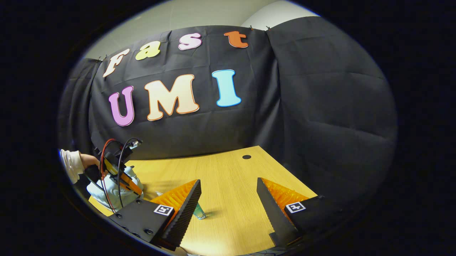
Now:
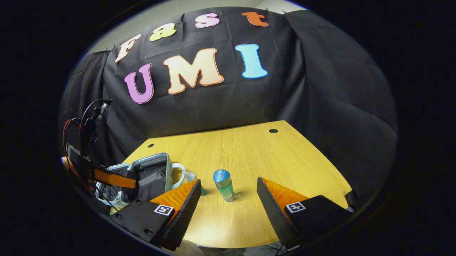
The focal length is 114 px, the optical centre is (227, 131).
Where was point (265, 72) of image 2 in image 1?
[238, 100]
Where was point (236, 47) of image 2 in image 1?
[213, 74]
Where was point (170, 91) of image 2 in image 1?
[149, 117]
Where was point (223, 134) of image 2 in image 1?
[198, 161]
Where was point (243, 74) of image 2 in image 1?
[218, 102]
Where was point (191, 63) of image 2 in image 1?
[169, 90]
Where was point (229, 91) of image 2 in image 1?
[204, 119]
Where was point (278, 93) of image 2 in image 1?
[251, 119]
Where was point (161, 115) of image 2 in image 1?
[141, 139]
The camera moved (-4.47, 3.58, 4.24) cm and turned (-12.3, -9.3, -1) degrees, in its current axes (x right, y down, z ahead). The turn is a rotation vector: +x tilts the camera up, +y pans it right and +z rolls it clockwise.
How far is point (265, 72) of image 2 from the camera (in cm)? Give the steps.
In image 1: (238, 100)
Lens distortion: too large to triangulate
Depth by eye ~ 64.0 cm
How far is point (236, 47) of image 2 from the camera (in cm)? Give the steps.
In image 1: (213, 74)
Lens distortion: too large to triangulate
Depth by eye ~ 56.2 cm
